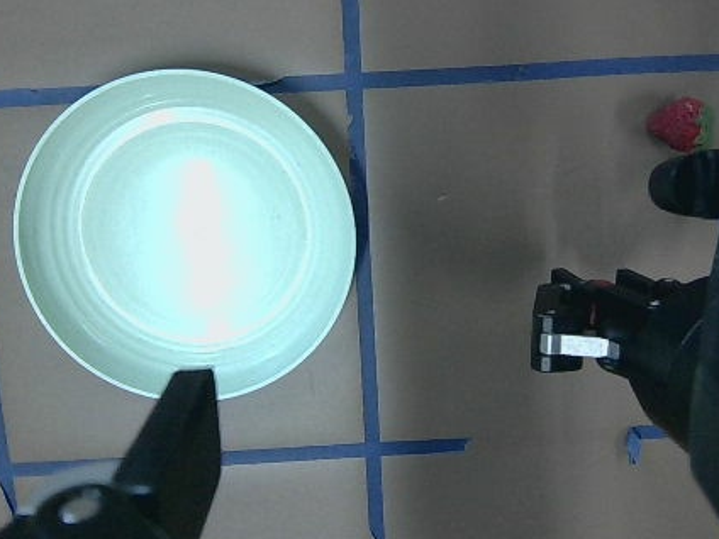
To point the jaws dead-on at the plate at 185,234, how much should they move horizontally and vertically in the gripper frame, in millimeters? You'd move 146 millimeters left and 50 millimeters down.
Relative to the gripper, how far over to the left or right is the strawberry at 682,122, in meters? I'd say 0.144 meters right.
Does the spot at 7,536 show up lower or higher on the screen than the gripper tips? The spot at 7,536 is lower in the shot.
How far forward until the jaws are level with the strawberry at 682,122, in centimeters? Roughly 30.7 centimeters.
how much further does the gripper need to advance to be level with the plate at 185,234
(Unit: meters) Approximately 0.312 meters.
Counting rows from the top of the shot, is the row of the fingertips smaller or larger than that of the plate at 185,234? The row number is larger for the fingertips.
